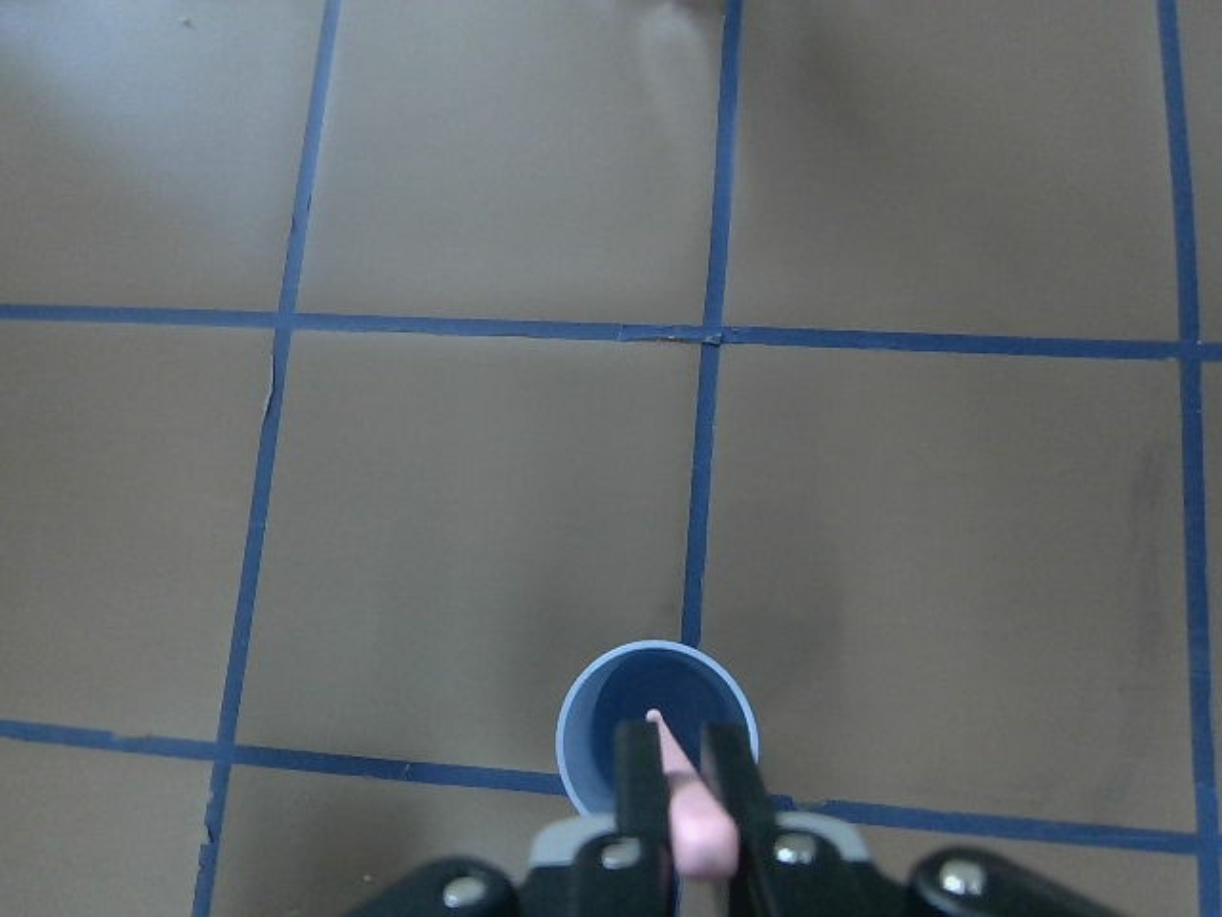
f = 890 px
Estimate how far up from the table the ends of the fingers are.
about 29.4 cm
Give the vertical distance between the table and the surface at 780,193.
about 0.0 cm
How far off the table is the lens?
about 46.2 cm
